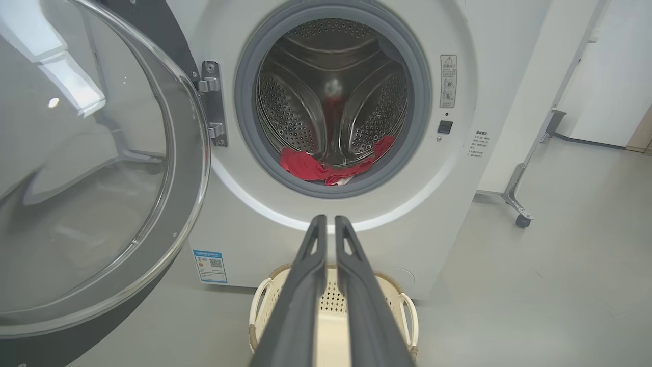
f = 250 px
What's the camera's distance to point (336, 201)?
It's about 52.7 cm away.
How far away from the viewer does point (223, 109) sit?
Roughly 43.5 cm from the viewpoint.
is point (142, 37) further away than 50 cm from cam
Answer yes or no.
No
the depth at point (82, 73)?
Maybe 23.2 cm.
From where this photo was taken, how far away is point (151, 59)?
Its depth is about 26.0 cm.
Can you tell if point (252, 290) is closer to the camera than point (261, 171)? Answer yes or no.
No
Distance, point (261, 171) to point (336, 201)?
They're about 16.7 cm apart.
